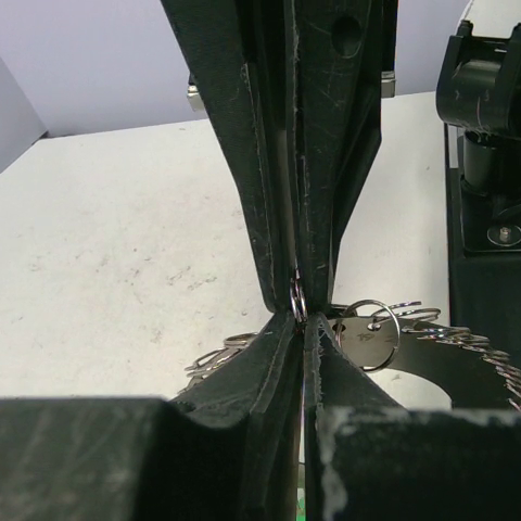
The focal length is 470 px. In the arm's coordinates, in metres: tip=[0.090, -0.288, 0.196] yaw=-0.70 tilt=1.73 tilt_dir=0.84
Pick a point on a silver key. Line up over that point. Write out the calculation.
Silver key: pixel (363, 337)
Spot straight below the gripper: (302, 319)
Error right in the image ≈ 0.017 m
Error up in the image ≈ 0.000 m
Image right, in the arm's axes = (cos(yaw), sin(yaw)) = (cos(-0.70), sin(-0.70)) = (0.765, -0.644)
Image up, in the arm's axes = (-sin(yaw), cos(yaw)) = (0.644, 0.765)
Move = error right × image right + error up × image up = 0.017 × (0.765, -0.644) + 0.000 × (0.644, 0.765) = (0.013, -0.011) m
Target = tip + move = (0.090, -0.288) + (0.013, -0.011) = (0.103, -0.299) m
Distance to move = √(0.013² + (-0.011)²) = 0.017 m
Lined up before moving (within 0.02 m)? 0.017 < 0.02, so yes
